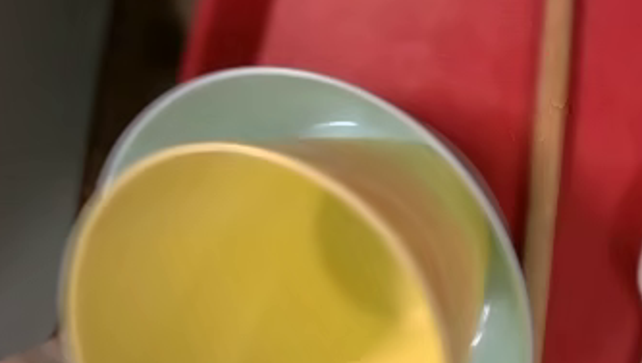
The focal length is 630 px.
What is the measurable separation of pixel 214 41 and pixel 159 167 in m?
0.09

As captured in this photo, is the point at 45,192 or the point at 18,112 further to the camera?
the point at 45,192

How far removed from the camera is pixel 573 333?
166 millimetres

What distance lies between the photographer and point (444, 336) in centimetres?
8.9

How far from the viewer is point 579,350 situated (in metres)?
0.17

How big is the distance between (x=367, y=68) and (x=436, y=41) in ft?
0.07

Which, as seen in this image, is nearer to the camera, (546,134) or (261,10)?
(546,134)

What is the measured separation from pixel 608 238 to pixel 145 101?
15.4cm

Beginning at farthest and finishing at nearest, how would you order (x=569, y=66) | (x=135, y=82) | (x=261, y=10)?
(x=135, y=82)
(x=261, y=10)
(x=569, y=66)

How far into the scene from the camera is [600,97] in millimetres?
151

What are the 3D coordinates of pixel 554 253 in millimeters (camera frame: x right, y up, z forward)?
(63, -19, 164)

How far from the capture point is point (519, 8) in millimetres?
156

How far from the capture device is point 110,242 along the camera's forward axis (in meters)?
0.12

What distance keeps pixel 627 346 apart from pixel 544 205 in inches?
1.75

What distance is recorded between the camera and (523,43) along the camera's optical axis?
0.516ft

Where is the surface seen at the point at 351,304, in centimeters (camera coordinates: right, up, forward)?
(0.9, -3.4, 17.0)

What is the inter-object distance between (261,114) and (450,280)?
69mm

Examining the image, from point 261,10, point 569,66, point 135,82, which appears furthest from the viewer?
point 135,82

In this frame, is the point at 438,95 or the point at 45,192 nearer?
the point at 438,95

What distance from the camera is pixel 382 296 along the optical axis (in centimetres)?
17.0

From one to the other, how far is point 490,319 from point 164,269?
2.89 inches

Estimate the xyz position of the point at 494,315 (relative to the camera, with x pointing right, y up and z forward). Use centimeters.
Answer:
(4.0, -3.1, 14.0)

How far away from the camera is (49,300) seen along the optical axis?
257 millimetres
